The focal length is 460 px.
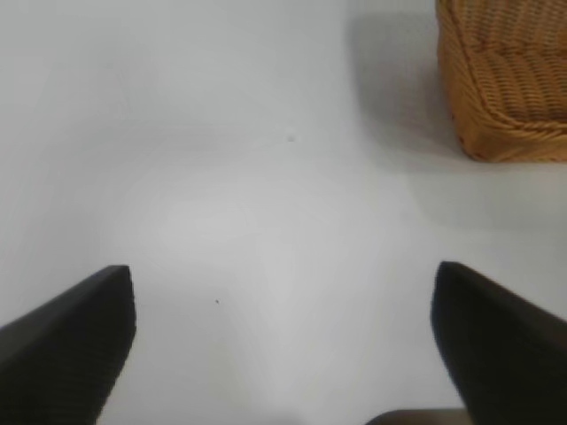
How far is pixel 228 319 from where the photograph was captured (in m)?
0.349

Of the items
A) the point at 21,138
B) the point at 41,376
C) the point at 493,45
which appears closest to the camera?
the point at 41,376

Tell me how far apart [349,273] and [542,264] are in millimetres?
165

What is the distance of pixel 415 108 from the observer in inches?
18.02

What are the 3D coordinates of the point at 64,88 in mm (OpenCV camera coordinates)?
(-215, -107, 441)

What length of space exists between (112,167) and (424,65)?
329 mm

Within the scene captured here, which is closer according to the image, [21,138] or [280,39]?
[21,138]

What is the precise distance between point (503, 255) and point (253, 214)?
21.5 centimetres

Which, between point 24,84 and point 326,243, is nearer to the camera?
point 326,243

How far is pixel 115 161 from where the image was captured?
1.336 ft

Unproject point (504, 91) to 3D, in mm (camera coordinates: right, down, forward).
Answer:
(211, -106, 450)

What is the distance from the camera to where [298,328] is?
349mm

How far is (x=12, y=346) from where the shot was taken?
0.078 metres

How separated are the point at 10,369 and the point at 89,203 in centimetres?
34.2

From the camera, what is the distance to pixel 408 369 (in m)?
0.341

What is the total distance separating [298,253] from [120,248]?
0.143 m

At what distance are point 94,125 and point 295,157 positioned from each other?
0.187 meters

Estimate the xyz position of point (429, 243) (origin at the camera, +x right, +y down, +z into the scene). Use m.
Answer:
(0.119, 0.037, 0.390)

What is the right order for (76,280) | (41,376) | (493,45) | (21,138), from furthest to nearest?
(493,45) > (21,138) > (76,280) > (41,376)

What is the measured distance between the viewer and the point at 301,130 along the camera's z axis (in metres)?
0.437

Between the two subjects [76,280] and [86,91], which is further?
[86,91]

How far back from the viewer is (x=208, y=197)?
39.7cm

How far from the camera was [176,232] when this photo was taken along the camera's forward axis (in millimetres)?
380
